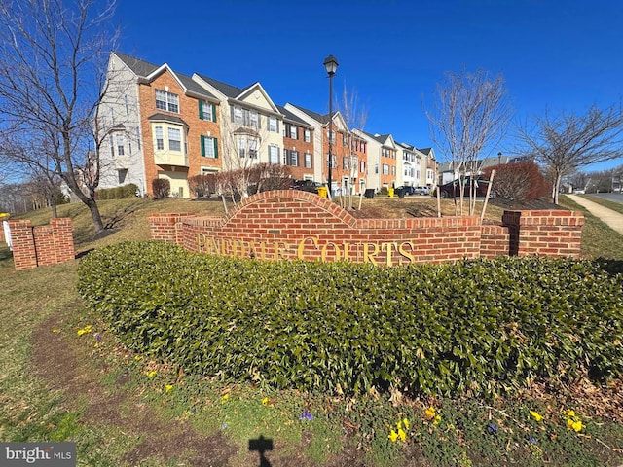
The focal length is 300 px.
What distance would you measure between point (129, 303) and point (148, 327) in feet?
1.27

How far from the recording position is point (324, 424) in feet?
7.29

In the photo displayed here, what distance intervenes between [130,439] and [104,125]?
14557 mm

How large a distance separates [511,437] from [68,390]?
3.74 meters

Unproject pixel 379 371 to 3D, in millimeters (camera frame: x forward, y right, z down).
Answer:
(2240, 501, 1021)

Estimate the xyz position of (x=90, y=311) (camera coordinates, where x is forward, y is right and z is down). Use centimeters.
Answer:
(458, -335, 119)

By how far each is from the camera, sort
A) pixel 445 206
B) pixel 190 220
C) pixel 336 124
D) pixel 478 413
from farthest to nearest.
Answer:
pixel 336 124
pixel 445 206
pixel 190 220
pixel 478 413

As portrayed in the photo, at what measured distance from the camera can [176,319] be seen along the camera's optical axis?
2.55m

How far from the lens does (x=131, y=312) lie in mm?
2922

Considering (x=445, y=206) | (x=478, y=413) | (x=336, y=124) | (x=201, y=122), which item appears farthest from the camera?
(x=201, y=122)

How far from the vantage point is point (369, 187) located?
46656 millimetres

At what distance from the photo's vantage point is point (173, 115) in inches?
945

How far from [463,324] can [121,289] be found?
3.22 m

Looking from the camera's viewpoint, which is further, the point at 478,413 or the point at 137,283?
the point at 137,283

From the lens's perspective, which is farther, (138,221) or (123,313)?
(138,221)

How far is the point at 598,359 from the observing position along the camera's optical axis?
88.3 inches

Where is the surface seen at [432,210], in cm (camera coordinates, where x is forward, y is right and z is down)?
(953, 382, -72)

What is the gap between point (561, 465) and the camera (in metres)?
1.86

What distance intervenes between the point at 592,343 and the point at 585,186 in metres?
93.8

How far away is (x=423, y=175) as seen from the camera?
211 ft

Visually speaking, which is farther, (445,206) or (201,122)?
(201,122)

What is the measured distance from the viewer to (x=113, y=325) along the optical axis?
10.6ft

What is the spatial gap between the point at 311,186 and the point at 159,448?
896 inches
